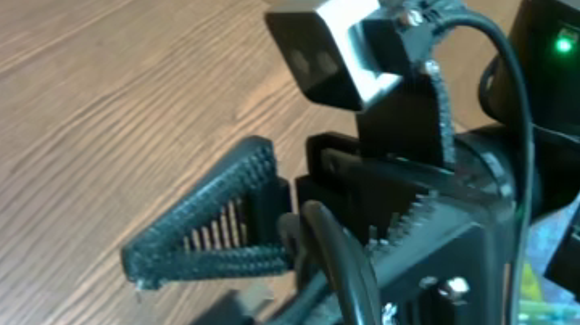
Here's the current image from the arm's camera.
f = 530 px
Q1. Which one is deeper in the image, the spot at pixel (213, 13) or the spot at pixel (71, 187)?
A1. The spot at pixel (213, 13)

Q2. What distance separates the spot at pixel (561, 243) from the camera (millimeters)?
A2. 215 mm

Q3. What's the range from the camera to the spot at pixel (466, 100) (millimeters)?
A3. 782 mm

